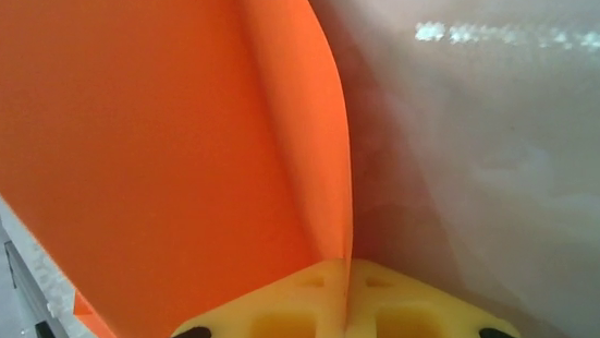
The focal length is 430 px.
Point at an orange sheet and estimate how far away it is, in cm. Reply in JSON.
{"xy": [174, 160], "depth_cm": 8.9}
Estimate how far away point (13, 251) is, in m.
0.58
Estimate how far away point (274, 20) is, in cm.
9.2
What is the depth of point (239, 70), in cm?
9.8
